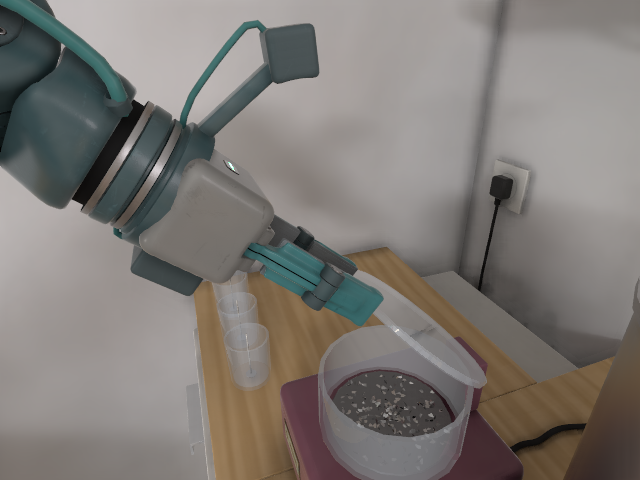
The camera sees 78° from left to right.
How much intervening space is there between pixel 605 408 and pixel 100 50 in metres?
0.643

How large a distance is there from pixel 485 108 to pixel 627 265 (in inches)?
14.98

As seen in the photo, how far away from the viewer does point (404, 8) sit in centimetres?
64.0

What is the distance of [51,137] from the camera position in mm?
150

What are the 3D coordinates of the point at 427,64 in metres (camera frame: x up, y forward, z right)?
(0.311, 0.694, 0.190)

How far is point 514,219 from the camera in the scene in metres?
0.751

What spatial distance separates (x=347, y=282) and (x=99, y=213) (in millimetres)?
136

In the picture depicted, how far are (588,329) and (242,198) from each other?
68.0 cm

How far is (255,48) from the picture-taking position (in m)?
0.591

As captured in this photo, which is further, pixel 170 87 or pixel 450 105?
pixel 450 105

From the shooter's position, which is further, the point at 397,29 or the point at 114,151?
the point at 397,29

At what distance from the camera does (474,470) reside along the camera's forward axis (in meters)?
0.312

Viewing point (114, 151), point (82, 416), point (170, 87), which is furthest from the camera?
point (82, 416)

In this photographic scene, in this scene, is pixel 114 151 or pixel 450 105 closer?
pixel 114 151

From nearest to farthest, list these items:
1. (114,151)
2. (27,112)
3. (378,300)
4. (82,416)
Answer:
(27,112), (114,151), (378,300), (82,416)

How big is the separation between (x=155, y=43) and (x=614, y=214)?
699mm

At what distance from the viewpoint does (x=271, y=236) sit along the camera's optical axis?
0.671ft

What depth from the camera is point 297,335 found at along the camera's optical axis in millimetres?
586

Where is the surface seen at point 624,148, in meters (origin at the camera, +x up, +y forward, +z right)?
(0.127, 0.543, 0.421)

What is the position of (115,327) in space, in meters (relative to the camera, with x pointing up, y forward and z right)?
(-0.157, 0.704, -0.367)

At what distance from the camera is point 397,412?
1.174 feet

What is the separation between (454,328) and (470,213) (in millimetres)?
358

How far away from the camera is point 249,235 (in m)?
0.193
